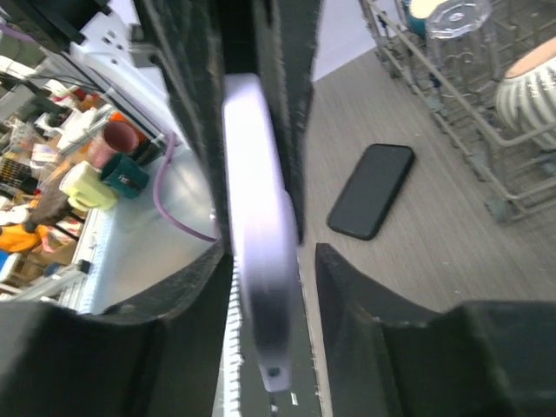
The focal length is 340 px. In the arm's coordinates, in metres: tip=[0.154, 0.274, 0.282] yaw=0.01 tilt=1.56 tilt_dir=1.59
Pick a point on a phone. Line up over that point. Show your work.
Phone: pixel (372, 191)
Going straight down, the gripper lands at: (411, 379)
Error right in the picture ≈ 0.005 m (as if seen from straight overhead; perspective puts the point's pixel left of the landing spot)
Error up in the picture ≈ 0.232 m
Picture right, in the arm's axes = (cos(yaw), sin(yaw)) = (cos(0.01), sin(0.01)) = (1.000, 0.010)
Picture up, in the arm's axes = (-sin(yaw), cos(yaw)) = (-0.010, 1.000)
Move = error right × picture right + error up × picture up = 0.005 × (1.000, 0.010) + 0.232 × (-0.010, 1.000) = (0.003, 0.232) m
Target = tip + move = (0.154, 0.274) + (0.003, 0.232) = (0.157, 0.506) m
Distance to move = √(0.003² + 0.232²) = 0.232 m
Lined up before moving (within 0.02 m)? 0.232 ≥ 0.02, so no
